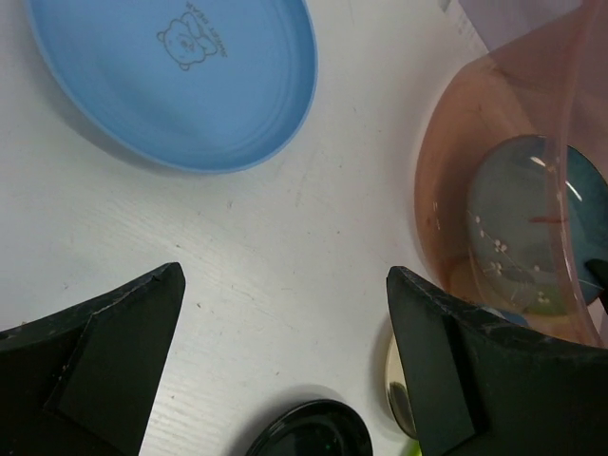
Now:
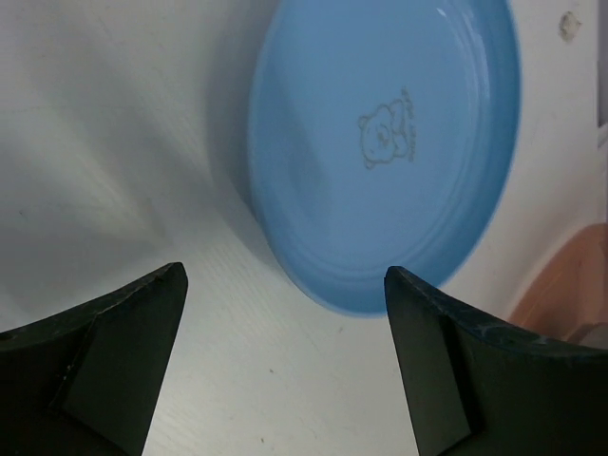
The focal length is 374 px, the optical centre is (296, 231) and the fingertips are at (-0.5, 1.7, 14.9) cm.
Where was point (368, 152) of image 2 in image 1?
[178, 58]
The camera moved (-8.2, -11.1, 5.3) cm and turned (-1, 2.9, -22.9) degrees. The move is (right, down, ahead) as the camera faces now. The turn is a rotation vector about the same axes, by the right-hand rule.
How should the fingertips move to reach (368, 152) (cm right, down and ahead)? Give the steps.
Match in image 1: (178, 58)
Lens distortion: small
Without the rotation = (178, 58) rotated by (1, -2.9, 22.9) degrees = (236, 11)
Parallax in y = 11 - 152 = -141 px
Pixels from centre = 11 - 231 = -220 px
Depth = (focal length * move down - pixels from centre * move ahead) / parallax = (374 * (-11.1) - (-220) * 5.3) / (-141) = (-4151.4 - (-1166)) / (-141) = -2985.4 / (-141) = 21.2 cm
Right of the camera = (x - centre x) * depth / focal length = (368 - 296) * 21.2 / 374 = 4.1 cm
Down from the camera = (y - centre y) * depth / focal length = (152 - 231) * 21.2 / 374 = -4.5 cm
From the fingertips = (right, down, depth) - fingertips = (4.1, -4.5, 21.2) - (-0.5, 1.7, 14.9) = (4.6, -6.2, 6.3) cm
Between the fingers? no
